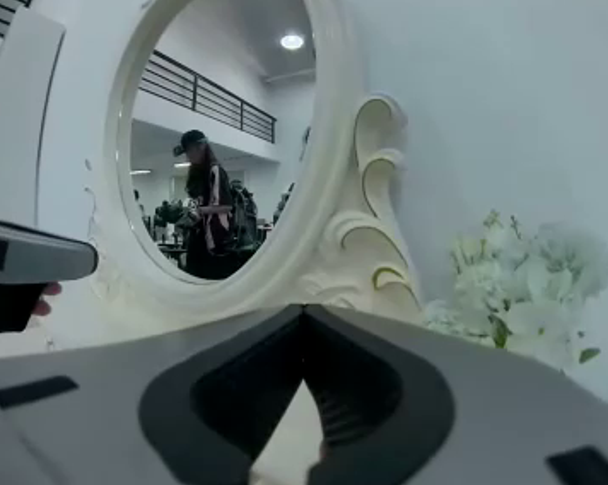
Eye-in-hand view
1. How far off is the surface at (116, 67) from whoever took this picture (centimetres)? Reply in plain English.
About 36.0 cm from the camera.
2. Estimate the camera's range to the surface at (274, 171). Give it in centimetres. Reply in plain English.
Depth: 32.4 cm.
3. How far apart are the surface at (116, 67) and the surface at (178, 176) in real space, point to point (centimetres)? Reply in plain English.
roughly 27.5 cm
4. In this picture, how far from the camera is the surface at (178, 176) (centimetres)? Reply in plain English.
39.5 cm, roughly.
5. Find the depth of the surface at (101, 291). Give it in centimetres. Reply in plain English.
I'd say 45.6 cm.
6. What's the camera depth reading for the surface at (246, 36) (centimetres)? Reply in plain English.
It's about 31.2 cm away.
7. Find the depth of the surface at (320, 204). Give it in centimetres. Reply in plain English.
That's 26.6 cm.
